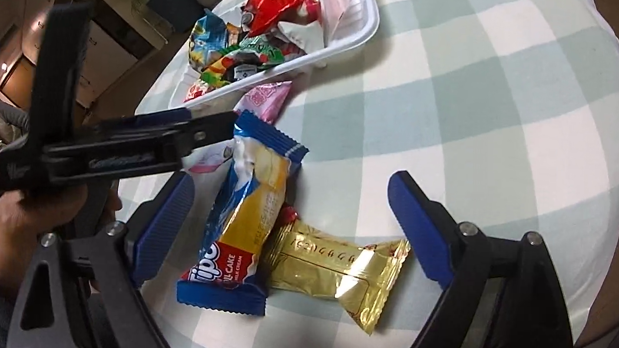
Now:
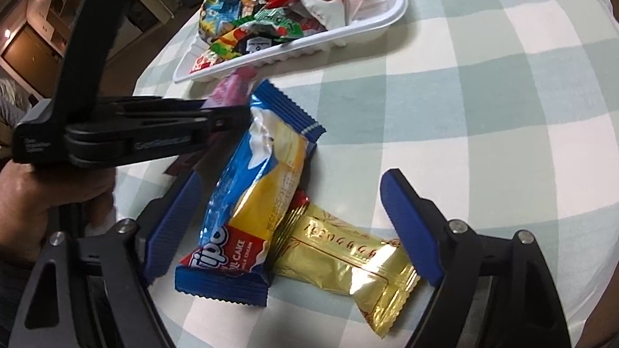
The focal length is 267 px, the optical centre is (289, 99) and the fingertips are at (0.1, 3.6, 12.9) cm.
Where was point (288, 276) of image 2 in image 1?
[282, 287]
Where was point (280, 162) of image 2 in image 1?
[262, 183]
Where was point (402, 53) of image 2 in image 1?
[379, 69]
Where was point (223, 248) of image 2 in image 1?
[217, 263]
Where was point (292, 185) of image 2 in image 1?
[276, 203]
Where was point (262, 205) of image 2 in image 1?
[248, 222]
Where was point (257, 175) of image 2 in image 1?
[242, 196]
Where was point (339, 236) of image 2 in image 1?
[321, 247]
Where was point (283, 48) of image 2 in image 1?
[266, 74]
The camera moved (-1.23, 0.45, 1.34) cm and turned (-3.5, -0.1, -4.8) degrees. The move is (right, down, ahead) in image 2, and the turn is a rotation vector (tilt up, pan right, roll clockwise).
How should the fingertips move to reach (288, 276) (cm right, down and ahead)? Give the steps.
Same point in image 1: (282, 287)
Lens distortion: too large to triangulate
Depth: about 12.3 cm
Right of the camera: about 0.0 cm
Down from the camera: about 9.7 cm
From the fingertips = (right, down, depth) - fingertips = (0.0, 9.7, 12.3) - (0.1, 3.6, 12.9) = (-0.1, 6.1, -0.6) cm
Between the fingers? no
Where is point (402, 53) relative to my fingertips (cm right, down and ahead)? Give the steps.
Same point in image 1: (379, 69)
Lens distortion: too large to triangulate
Depth: about 18.8 cm
Right of the camera: about 8.6 cm
Down from the camera: about -3.5 cm
From the fingertips = (right, down, depth) - fingertips = (8.6, -3.5, 18.8) - (0.1, 3.6, 12.9) = (8.5, -7.1, 5.9) cm
Between the fingers? no
